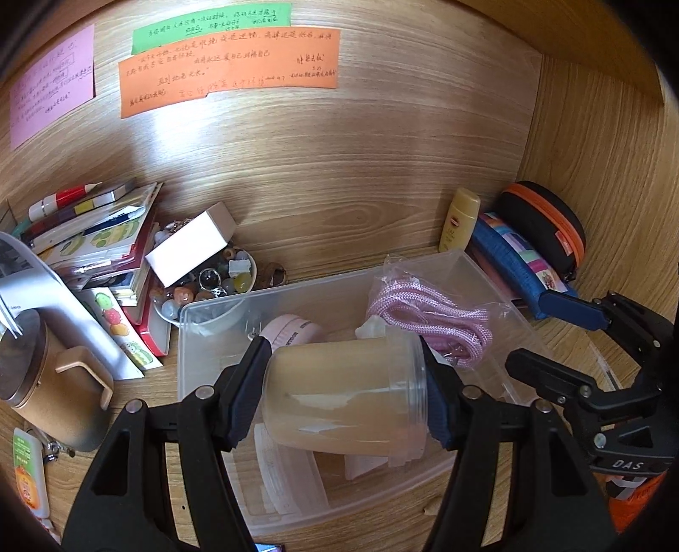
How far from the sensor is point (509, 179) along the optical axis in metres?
0.341

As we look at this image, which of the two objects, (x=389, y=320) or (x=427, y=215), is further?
(x=427, y=215)

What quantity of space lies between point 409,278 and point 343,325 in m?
0.082

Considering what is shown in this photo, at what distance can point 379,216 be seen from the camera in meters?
0.319

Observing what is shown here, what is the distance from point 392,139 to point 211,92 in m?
0.193

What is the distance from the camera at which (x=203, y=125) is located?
0.185 meters

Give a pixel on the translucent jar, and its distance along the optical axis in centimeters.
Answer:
(343, 397), 8.9 centimeters

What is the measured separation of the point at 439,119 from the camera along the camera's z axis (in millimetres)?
252

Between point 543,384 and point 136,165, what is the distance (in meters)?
0.346

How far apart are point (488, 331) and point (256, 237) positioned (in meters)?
0.252

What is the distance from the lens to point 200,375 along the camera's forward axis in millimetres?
164

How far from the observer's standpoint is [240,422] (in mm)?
71

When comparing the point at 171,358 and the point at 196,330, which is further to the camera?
the point at 171,358

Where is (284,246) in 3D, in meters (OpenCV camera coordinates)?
(-0.064, -0.033, 0.298)

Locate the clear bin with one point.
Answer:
[428, 266]

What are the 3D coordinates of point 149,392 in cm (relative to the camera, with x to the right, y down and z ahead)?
(-18.1, 11.2, 18.0)

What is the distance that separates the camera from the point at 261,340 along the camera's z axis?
108 millimetres

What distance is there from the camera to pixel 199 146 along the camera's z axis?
196 mm

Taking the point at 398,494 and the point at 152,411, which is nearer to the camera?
the point at 152,411
